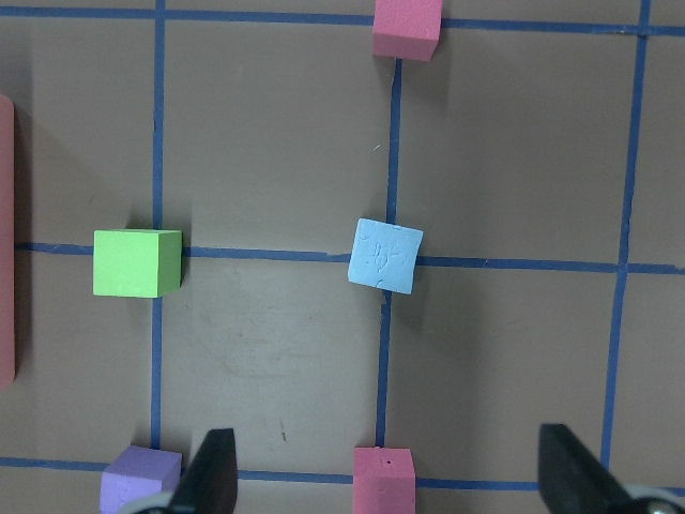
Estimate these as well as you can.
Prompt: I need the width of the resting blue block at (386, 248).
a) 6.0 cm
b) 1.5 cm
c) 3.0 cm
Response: a

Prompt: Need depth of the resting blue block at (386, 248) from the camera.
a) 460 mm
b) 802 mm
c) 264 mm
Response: a

